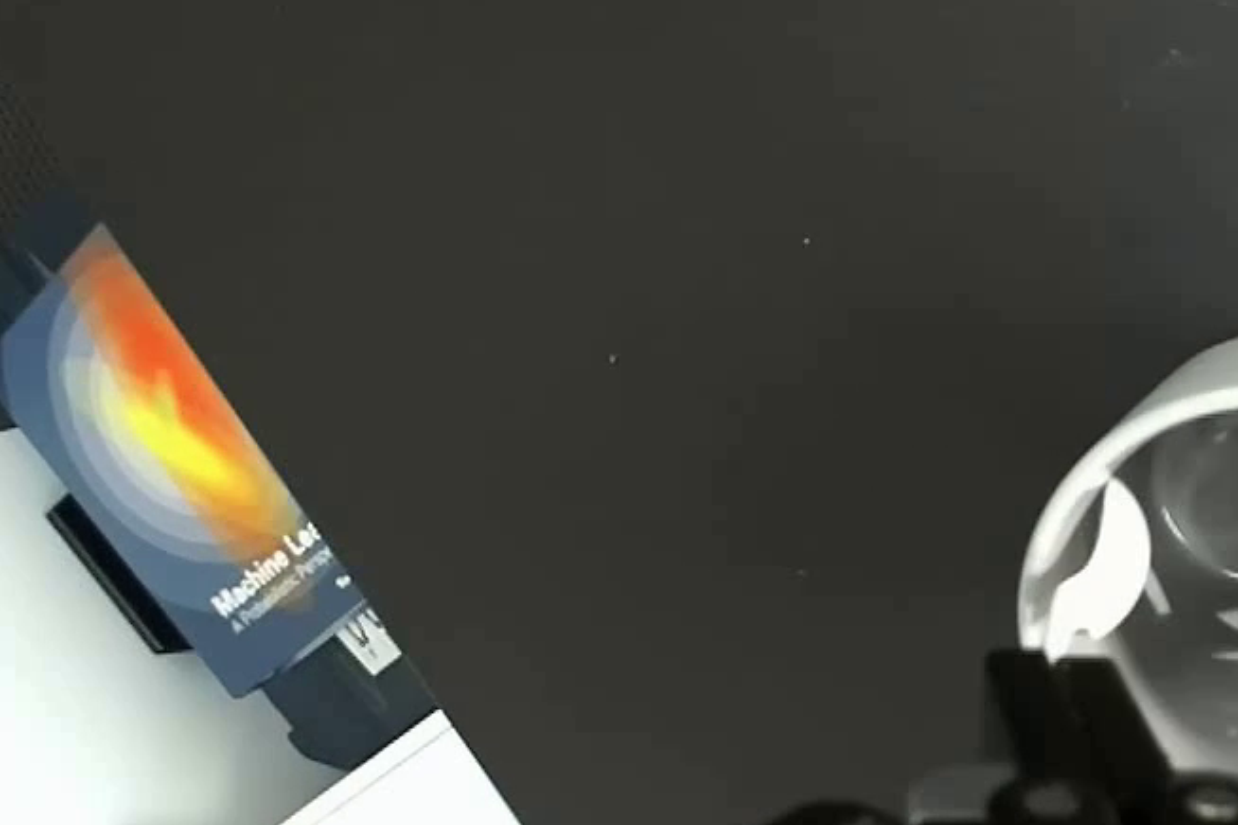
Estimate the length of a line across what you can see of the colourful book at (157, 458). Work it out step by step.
Physical size ~ 23.8 cm
Edge pixels: (38, 297), (301, 651)
Size in the image = sqrt((301 - 38)**2 + (651 - 297)**2) = 441 px
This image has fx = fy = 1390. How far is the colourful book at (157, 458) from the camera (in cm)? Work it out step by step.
Depth = focal length * physical size / size in the image = 1390 * 23.8 / 441 = 75.0 cm
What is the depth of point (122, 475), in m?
0.782
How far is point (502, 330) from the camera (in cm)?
41.7
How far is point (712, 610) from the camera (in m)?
0.423
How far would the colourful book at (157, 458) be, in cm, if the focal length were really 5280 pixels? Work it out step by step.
Depth = focal length * physical size / size in the image = 5280 * 23.8 / 441 = 285.0 cm
